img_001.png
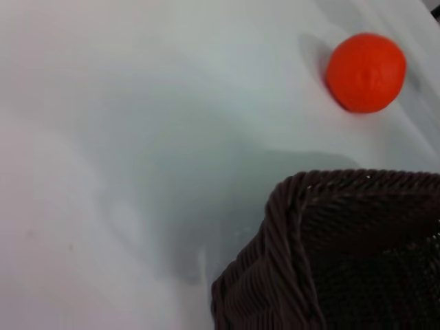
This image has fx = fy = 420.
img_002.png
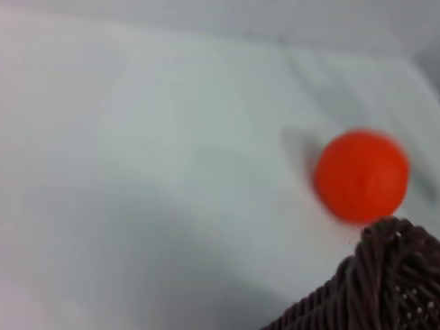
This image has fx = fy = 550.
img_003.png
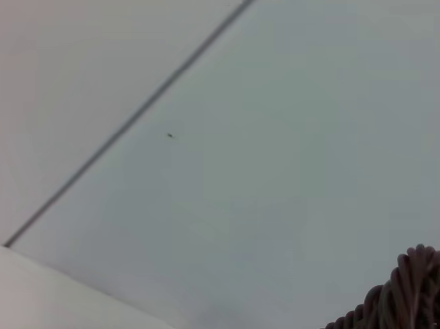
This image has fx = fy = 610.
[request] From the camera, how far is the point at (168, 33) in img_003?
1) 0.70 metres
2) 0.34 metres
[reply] 2
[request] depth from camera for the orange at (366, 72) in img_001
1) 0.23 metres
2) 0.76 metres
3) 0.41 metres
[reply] 3
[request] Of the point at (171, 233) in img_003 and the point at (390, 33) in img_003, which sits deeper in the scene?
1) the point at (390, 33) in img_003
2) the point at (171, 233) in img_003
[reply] 2
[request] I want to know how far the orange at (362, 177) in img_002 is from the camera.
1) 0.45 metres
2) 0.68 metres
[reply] 1
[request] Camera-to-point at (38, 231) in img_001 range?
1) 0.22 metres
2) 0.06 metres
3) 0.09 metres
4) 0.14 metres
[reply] 1
